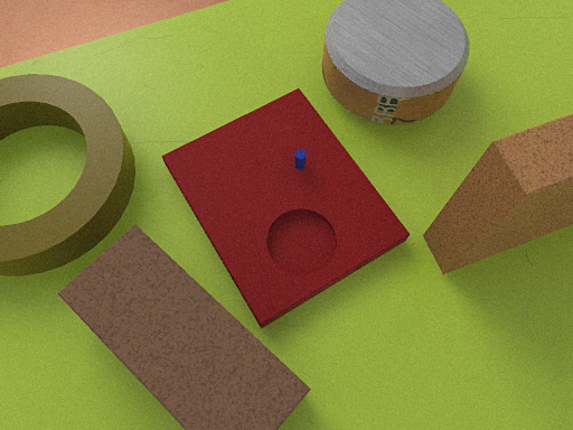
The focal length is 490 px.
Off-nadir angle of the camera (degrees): 23
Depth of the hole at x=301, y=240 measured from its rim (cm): 0.5
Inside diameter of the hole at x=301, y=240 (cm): 3.7
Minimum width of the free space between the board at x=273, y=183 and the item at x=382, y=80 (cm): 1.7
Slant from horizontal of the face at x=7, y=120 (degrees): 90
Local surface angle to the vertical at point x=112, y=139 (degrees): 90
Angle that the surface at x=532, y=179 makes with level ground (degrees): 0
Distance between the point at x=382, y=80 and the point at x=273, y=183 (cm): 8.3
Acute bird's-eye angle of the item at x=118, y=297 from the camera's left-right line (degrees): 42
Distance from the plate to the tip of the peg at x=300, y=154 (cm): 1.2
